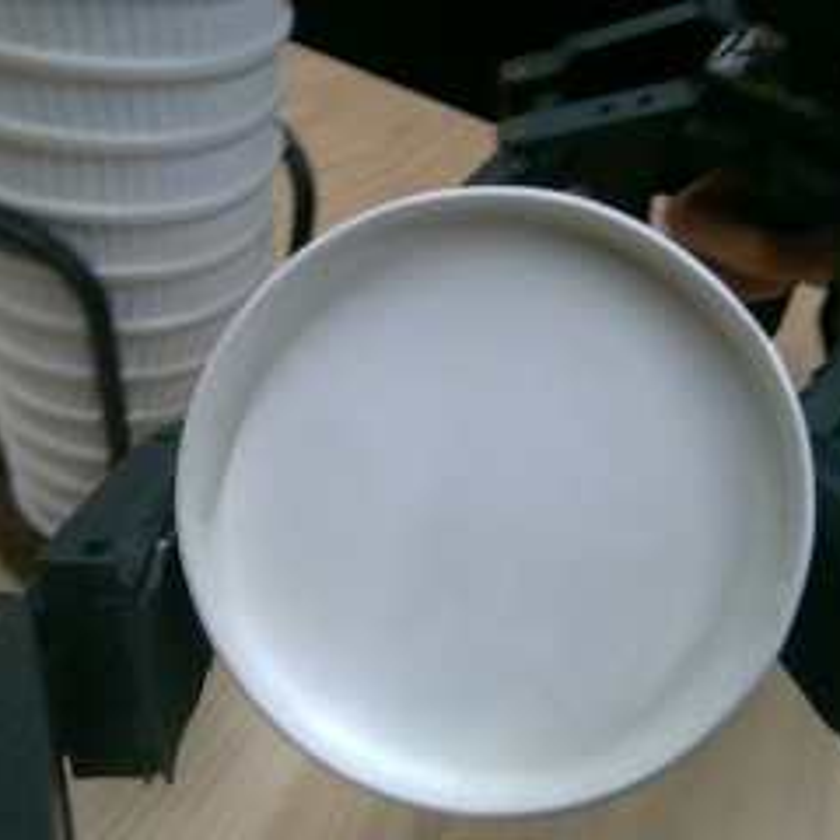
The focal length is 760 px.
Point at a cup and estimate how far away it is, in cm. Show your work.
Position in the image: (498, 502)
Endpoints: (292, 264), (699, 740)
Size in pixels = sqrt((699 - 292)^2 + (740 - 264)^2) = 626 px
True size: about 5.6 cm
Distance from the camera = focal length * true size / size in pixels = 760 * 5.6 / 626 = 6.8 cm
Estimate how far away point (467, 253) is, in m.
0.072
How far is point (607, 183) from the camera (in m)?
0.191
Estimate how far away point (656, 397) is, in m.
0.072
